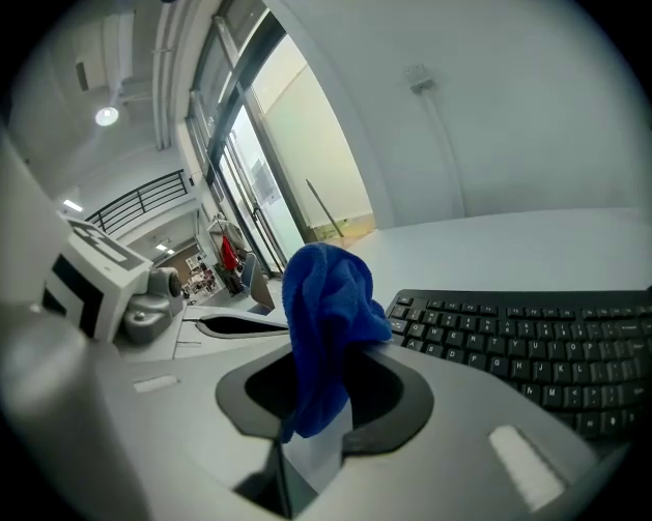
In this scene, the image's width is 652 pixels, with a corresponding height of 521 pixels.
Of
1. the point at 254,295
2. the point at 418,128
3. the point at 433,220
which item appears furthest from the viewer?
the point at 254,295

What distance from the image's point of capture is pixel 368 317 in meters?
0.087

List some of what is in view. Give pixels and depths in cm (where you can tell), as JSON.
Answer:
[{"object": "cloth", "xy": [326, 309], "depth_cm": 7.9}, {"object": "keyboard", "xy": [532, 344]}]

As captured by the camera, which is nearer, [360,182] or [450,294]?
[450,294]

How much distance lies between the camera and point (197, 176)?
2.780m

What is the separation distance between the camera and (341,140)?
2.985 ft

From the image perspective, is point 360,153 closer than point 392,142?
No

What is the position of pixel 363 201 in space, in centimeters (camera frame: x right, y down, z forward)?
(27.1, -42.9, 107.9)

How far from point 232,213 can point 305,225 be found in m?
2.097

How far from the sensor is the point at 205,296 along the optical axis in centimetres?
405.0

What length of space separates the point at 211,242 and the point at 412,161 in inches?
125.30

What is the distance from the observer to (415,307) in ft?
0.551

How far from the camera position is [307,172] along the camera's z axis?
1236mm

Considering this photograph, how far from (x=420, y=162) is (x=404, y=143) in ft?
0.299

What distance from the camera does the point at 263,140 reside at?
1255 millimetres

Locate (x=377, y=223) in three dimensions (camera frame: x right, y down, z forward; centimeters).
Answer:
(24.2, -17.4, 70.0)

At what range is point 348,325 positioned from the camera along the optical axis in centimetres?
8.0

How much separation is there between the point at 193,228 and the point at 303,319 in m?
5.521
